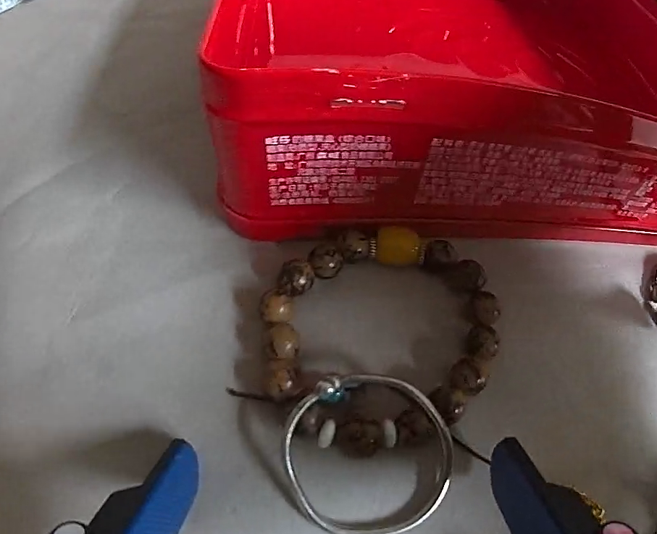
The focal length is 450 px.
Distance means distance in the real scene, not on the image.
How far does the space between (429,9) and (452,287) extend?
21.2cm

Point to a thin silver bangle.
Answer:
(369, 520)

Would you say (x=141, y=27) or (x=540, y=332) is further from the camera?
(x=141, y=27)

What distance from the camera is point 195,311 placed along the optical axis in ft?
0.448

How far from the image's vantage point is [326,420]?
0.379ft

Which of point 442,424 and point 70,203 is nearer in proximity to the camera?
point 442,424

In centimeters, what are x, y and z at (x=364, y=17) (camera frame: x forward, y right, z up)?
(24.0, 2.0, 15.3)

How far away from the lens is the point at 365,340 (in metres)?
0.135

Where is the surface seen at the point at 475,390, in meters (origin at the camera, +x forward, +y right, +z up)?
(0.122, 0.043, -0.035)

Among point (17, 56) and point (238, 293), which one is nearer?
point (238, 293)

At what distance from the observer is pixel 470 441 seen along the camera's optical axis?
119mm

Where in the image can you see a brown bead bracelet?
(474, 320)

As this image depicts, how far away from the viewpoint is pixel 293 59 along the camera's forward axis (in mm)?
210

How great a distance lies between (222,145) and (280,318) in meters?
0.053

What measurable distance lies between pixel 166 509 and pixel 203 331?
0.200 ft

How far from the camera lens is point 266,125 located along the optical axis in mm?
108

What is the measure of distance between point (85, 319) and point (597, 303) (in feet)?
0.603

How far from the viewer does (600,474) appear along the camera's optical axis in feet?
0.373

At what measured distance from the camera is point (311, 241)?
15.1 centimetres
